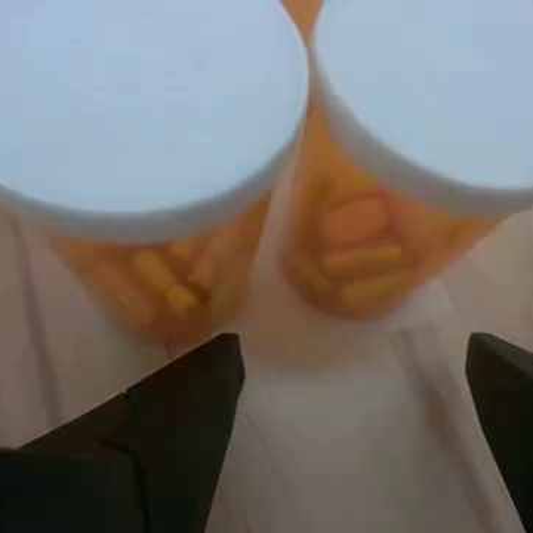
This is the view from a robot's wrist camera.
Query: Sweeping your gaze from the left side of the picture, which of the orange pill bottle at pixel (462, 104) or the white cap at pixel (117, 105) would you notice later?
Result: the orange pill bottle
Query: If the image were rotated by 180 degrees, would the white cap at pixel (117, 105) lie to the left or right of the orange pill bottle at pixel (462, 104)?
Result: right
